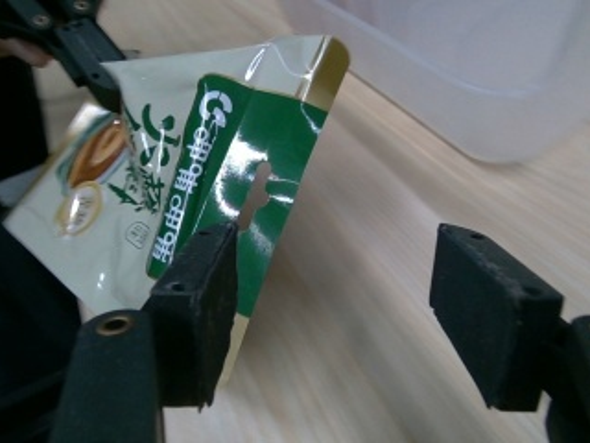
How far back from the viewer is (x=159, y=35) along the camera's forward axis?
0.374 metres

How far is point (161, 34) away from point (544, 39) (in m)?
0.314

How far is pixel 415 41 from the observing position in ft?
0.833

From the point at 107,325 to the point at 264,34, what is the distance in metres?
0.298

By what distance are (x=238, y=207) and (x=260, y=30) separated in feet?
0.808

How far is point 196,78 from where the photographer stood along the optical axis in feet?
0.512

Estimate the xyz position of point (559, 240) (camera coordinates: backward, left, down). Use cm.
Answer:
(-15.7, -10.5, 0.8)

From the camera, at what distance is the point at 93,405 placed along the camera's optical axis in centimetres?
5.1

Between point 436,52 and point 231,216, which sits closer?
point 231,216

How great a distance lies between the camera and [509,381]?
2.81 inches

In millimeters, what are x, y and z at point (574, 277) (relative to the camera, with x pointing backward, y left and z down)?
(-148, -104, 21)

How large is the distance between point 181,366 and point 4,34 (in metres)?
0.214

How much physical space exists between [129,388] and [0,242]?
1.141 feet

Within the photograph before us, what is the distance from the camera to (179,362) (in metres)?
0.071

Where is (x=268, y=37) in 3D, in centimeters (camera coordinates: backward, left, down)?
(-31.1, 2.1, -14.3)

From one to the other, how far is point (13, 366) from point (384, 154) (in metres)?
0.276

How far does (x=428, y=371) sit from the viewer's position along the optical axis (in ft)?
0.476

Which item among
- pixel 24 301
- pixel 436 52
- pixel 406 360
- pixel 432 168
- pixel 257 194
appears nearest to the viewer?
pixel 257 194

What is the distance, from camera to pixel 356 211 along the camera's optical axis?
194 millimetres

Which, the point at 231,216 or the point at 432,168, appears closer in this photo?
the point at 231,216

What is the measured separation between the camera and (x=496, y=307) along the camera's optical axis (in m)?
0.073

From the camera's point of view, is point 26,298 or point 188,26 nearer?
point 26,298

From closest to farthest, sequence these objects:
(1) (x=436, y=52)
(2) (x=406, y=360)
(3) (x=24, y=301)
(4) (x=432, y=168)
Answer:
(2) (x=406, y=360), (4) (x=432, y=168), (1) (x=436, y=52), (3) (x=24, y=301)
